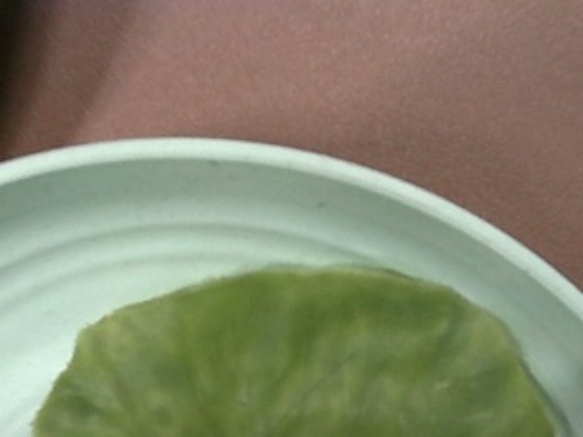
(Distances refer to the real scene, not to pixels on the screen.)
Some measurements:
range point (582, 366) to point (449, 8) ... 6.8 cm
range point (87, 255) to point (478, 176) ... 7.2 cm
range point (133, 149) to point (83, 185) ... 1.1 cm
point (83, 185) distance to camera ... 11.9 cm
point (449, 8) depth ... 13.9 cm
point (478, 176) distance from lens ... 14.0 cm
